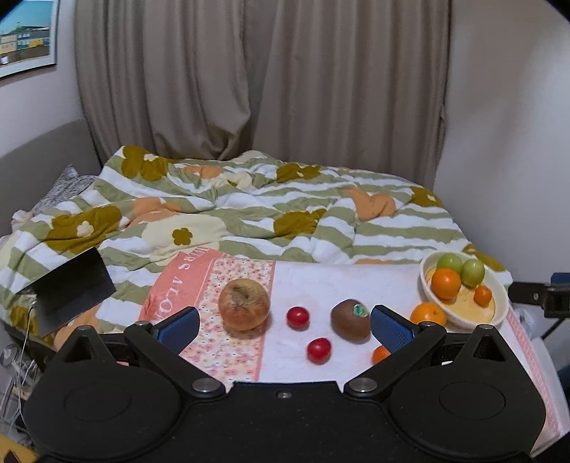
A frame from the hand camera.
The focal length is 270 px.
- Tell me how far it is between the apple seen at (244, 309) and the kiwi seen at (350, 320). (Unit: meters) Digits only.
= 0.142
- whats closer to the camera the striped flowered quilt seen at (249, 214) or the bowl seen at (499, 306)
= bowl
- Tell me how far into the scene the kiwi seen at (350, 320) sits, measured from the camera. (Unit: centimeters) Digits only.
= 34.6
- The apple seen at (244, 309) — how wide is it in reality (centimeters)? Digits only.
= 6.8
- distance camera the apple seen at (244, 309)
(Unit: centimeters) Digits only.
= 33.3
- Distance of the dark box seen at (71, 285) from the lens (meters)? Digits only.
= 0.635
